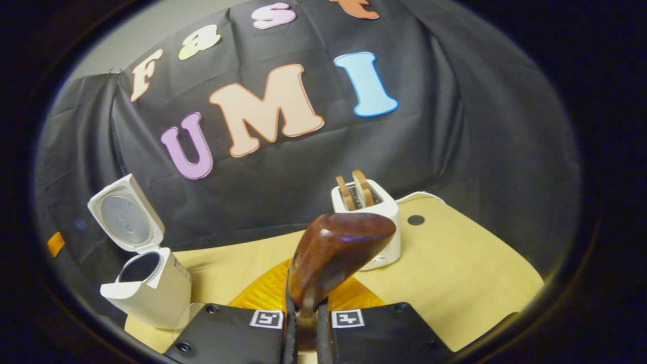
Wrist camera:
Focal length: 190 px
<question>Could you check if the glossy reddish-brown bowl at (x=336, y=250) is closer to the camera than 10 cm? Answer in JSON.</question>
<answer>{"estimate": true}</answer>
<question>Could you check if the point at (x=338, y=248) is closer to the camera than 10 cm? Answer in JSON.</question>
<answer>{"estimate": true}</answer>
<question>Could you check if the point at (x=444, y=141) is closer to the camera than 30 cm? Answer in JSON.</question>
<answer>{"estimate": false}</answer>
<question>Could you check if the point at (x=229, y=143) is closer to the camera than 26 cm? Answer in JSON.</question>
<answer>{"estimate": false}</answer>
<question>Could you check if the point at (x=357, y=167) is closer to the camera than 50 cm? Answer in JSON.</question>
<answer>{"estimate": false}</answer>
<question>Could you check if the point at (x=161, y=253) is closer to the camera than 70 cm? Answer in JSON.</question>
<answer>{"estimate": true}</answer>
